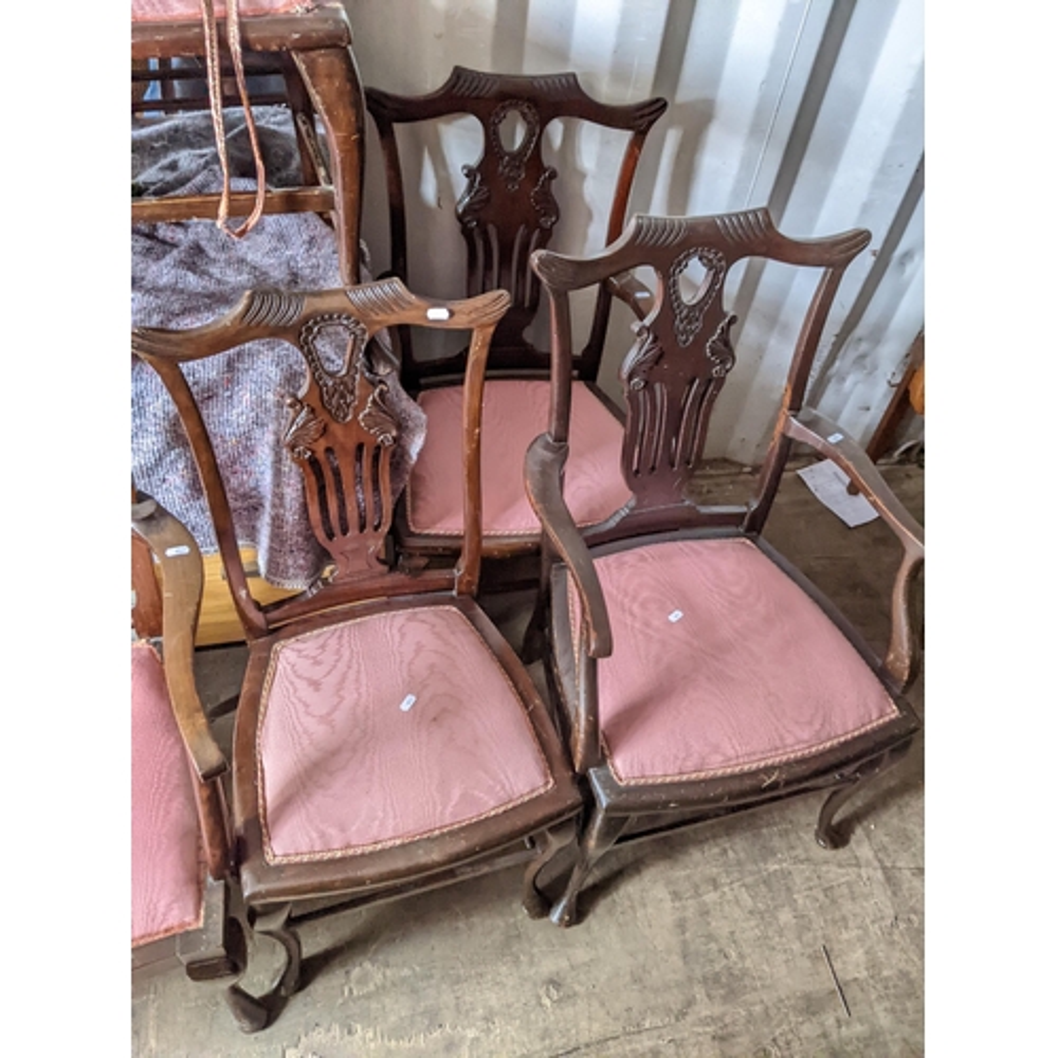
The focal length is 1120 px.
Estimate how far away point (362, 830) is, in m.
1.340
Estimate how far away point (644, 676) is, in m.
1.500
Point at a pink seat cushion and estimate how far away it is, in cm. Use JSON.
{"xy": [720, 663], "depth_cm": 152.8}
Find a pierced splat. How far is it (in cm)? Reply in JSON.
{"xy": [506, 189], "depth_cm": 176.3}
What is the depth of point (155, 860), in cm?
129.1
